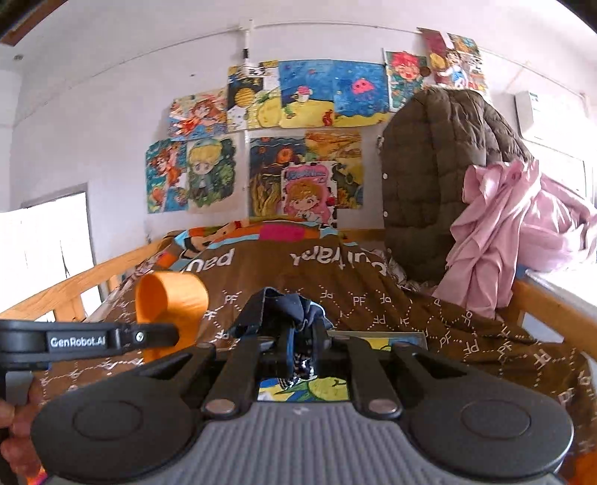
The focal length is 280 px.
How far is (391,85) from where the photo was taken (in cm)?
110.3

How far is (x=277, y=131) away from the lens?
1.182 meters

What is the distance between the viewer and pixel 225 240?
93.6 centimetres

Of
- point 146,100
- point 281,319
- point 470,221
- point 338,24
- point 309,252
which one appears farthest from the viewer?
point 146,100

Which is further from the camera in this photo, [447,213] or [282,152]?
[282,152]

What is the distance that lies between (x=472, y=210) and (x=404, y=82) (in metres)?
0.905

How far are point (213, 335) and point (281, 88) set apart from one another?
1.116 m

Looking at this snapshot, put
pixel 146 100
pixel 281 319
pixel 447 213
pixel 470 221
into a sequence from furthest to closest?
pixel 146 100 > pixel 447 213 > pixel 470 221 > pixel 281 319

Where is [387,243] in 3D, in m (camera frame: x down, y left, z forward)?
(-0.058, -0.304, 0.964)

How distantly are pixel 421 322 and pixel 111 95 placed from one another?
1.878 m

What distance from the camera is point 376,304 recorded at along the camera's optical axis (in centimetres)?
68.5

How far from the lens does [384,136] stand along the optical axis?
931 mm

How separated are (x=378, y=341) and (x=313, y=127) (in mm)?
991

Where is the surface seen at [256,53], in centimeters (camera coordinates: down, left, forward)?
(-102.0, 22.8, 108.4)

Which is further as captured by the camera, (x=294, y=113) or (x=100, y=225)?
(x=100, y=225)

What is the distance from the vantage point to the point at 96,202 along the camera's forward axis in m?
1.285

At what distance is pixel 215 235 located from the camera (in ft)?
3.806

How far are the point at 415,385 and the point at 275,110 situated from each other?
4.338ft

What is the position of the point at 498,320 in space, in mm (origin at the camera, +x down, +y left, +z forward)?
(117, -374, 423)

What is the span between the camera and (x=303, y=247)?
0.863 meters

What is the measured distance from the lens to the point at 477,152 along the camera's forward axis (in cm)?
63.9

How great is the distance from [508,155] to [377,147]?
548 mm
